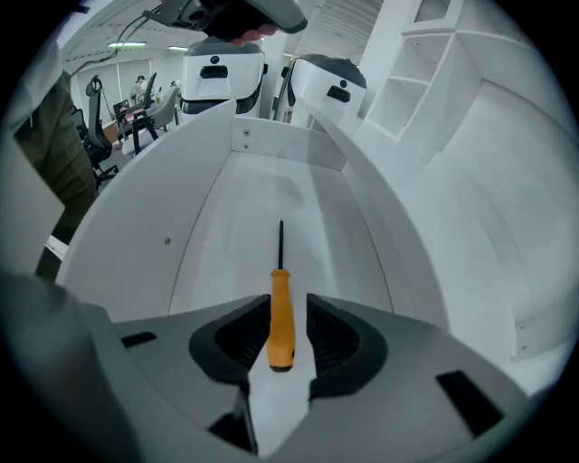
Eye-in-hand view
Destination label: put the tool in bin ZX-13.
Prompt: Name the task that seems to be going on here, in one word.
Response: Grasping

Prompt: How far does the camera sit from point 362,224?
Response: 23.7 cm or so.

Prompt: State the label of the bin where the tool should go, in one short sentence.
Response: The tool should go in bin ZX-13.

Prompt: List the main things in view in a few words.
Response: Screwdriver, open white drawer, black gripper fingers, shelves, office chairs, white robots

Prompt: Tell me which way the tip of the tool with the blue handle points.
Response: The handle is orange; the tip points away from the gripper.

